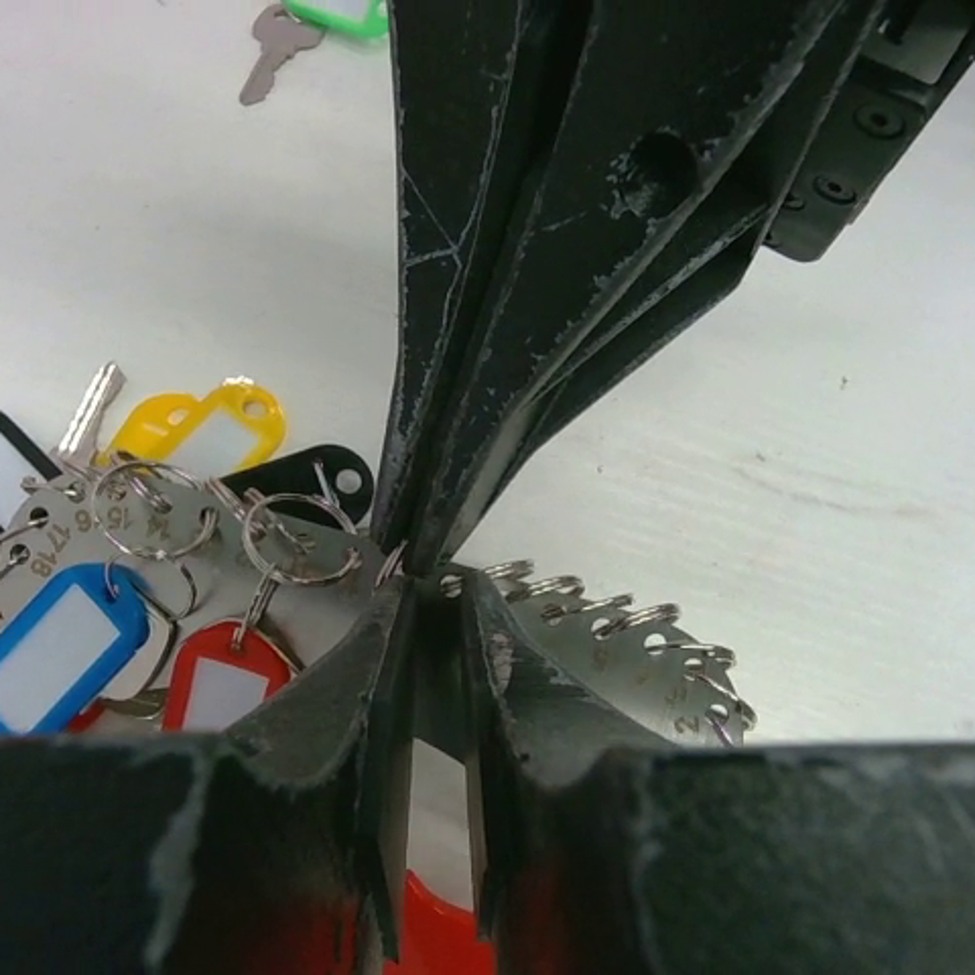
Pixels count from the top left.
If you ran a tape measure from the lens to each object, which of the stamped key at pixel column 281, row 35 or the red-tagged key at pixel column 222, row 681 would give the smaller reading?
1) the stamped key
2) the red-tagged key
2

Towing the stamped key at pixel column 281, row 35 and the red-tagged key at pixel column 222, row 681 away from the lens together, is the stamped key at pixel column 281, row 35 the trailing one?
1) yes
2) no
2

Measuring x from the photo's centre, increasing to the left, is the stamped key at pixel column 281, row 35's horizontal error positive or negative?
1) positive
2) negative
1

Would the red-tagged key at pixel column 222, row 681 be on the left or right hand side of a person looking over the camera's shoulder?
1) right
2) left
2

